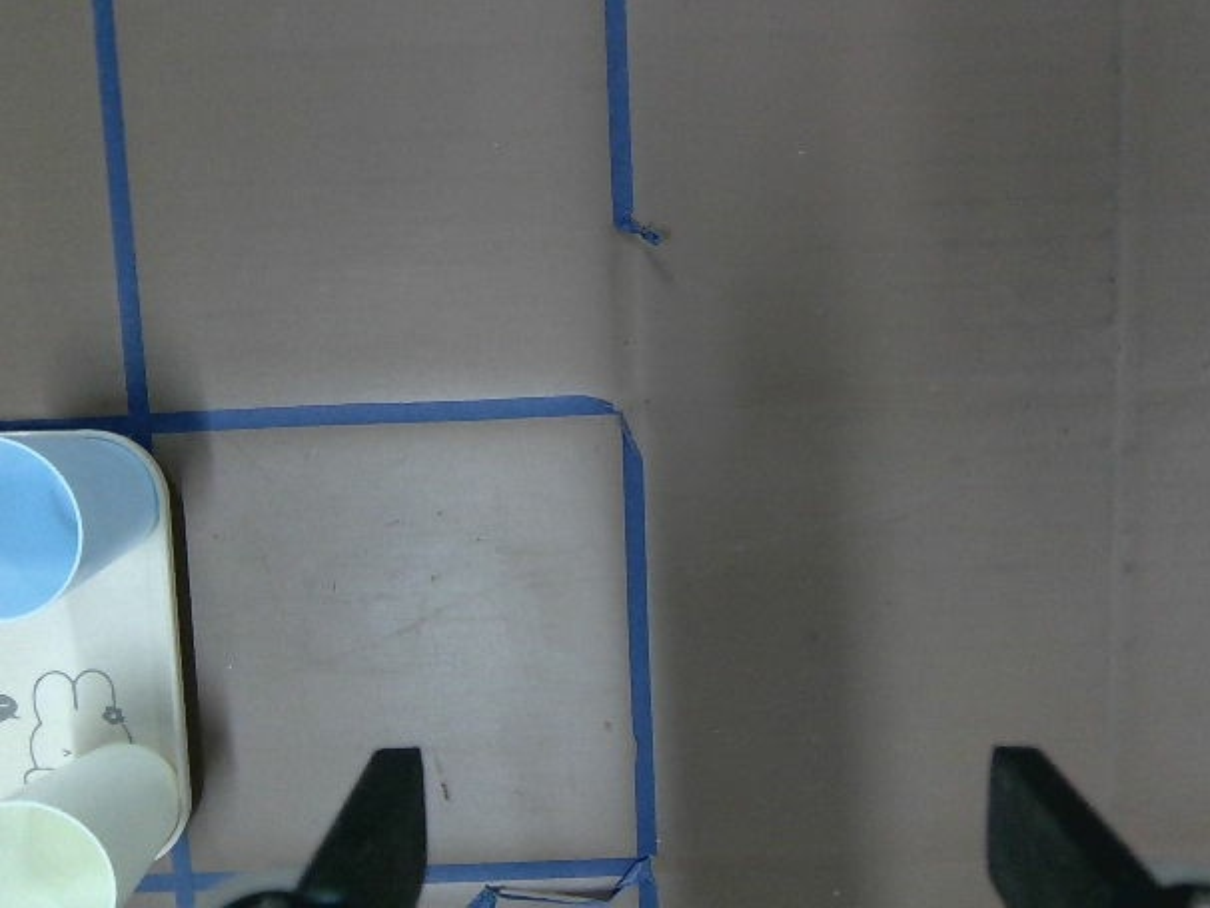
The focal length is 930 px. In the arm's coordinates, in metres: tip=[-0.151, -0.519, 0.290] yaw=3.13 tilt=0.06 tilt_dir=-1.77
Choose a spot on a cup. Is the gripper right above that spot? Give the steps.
Cup: at (86, 829)
Spot straight below the gripper: (668, 515)
Gap right in the picture ≈ -0.250 m
Gap up in the picture ≈ -0.116 m
Picture right, in the arm's axes = (cos(yaw), sin(yaw)) = (cos(3.13), sin(3.13)) = (-1.000, 0.012)
Picture up, in the arm's axes = (-sin(yaw), cos(yaw)) = (-0.012, -1.000)
Move = gap right × picture right + gap up × picture up = -0.250 × (-1.000, 0.012) + (-0.116) × (-0.012, -1.000) = (0.251, 0.113) m
Target = tip + move = (-0.151, -0.519) + (0.251, 0.113) = (0.100, -0.406) m
Distance to move = √(0.251² + 0.113²) = 0.275 m
Lined up (within 0.02 m)? 0.275 ≥ 0.02, so no
